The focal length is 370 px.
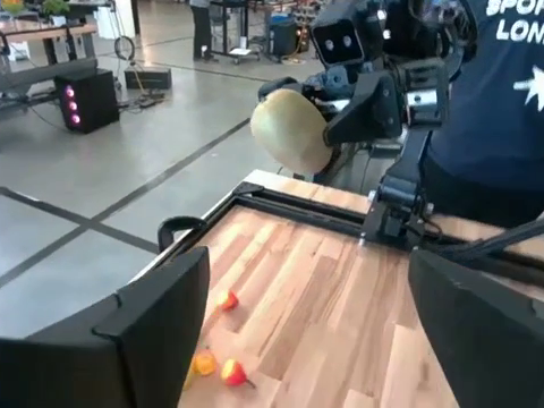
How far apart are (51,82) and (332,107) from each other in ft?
13.534

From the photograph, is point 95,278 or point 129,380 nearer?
point 129,380

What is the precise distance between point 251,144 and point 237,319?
2.849 meters

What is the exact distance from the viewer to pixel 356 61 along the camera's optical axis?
0.338 meters

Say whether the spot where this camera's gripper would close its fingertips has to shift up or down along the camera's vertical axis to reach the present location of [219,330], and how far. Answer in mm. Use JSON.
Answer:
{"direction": "down", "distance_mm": 179}

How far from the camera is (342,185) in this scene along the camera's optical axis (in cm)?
256.6

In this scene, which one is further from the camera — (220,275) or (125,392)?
(220,275)

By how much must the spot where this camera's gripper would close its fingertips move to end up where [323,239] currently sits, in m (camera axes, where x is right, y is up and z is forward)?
(0.099, -0.056, 0.675)

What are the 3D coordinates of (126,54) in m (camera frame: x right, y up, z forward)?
(-1.780, 1.821, 4.491)

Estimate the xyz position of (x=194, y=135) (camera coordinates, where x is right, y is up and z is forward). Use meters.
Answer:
(-0.732, 0.646, 3.476)

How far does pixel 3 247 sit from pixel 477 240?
230.9 centimetres

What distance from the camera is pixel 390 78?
0.292 m

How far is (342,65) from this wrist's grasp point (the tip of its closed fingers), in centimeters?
28.6

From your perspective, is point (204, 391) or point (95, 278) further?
point (95, 278)

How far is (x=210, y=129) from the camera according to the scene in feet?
11.800

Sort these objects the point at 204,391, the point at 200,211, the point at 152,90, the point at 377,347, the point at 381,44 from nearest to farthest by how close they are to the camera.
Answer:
1. the point at 381,44
2. the point at 204,391
3. the point at 377,347
4. the point at 200,211
5. the point at 152,90

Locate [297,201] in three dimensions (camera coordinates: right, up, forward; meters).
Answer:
(0.061, 0.007, 0.885)

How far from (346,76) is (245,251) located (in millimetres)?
468

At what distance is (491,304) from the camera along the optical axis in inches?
2.79

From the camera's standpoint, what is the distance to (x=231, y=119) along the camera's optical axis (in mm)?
3852

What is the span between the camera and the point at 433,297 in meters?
0.092

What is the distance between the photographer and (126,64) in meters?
4.532

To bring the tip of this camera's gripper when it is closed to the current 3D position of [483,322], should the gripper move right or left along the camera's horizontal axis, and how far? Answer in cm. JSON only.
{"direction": "right", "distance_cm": 3.2}

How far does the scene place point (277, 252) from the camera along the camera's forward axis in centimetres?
74.1

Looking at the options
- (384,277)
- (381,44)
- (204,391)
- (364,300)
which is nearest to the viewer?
(381,44)

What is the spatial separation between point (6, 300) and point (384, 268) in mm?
1795

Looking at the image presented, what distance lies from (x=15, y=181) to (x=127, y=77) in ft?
7.334
